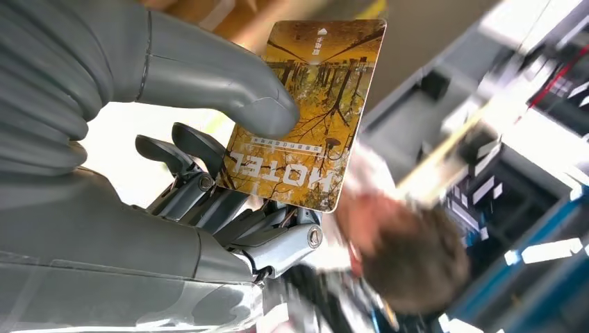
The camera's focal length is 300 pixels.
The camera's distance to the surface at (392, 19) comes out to 35.5 cm.
